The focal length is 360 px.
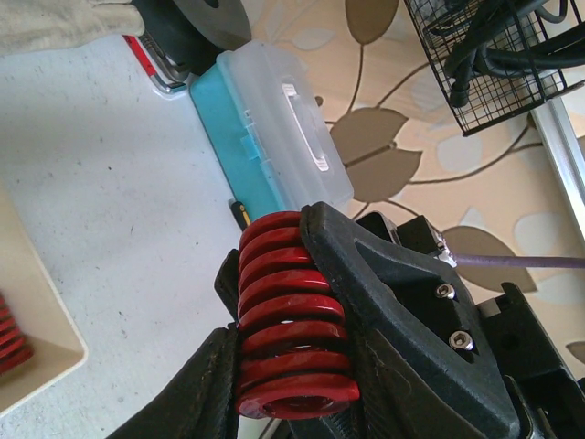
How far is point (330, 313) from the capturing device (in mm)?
91

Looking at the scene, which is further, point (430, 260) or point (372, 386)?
point (430, 260)

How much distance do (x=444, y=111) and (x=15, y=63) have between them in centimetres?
50.8

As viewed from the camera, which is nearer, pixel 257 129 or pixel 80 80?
pixel 80 80

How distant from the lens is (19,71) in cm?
31.8

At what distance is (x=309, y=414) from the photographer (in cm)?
8.7

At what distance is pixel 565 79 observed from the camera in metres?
0.420

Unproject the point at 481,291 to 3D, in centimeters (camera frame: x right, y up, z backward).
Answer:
(29.0, -10.7, -56.1)

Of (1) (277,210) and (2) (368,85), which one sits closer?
(1) (277,210)

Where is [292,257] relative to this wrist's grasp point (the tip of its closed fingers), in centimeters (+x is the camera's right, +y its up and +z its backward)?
(-0.2, 2.5, -0.1)

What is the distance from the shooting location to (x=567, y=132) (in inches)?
17.05

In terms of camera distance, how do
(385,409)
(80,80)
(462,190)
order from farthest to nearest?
1. (462,190)
2. (80,80)
3. (385,409)

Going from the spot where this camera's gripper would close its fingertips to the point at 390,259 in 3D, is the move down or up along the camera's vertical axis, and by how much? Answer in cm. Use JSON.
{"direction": "up", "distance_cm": 2.2}

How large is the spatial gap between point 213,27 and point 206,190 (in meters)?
0.229

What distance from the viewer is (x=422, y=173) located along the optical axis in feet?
1.807

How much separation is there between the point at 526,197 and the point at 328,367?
0.528m

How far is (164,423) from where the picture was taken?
0.168 feet

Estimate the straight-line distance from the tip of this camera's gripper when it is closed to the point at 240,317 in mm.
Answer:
19

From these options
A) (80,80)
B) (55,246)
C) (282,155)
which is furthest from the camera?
(282,155)

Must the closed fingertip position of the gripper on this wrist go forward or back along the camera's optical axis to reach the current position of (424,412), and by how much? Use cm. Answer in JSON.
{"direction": "back", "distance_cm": 4.2}

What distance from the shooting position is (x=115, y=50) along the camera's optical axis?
41.9 cm

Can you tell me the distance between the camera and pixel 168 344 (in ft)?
1.168

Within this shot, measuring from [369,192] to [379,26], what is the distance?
0.822 feet

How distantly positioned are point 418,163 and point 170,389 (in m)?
0.545

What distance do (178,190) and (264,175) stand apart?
0.114 m

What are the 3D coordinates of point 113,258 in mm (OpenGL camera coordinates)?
(-175, -33, -337)

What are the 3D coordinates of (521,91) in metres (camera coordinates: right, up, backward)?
(0.267, 0.159, -0.422)
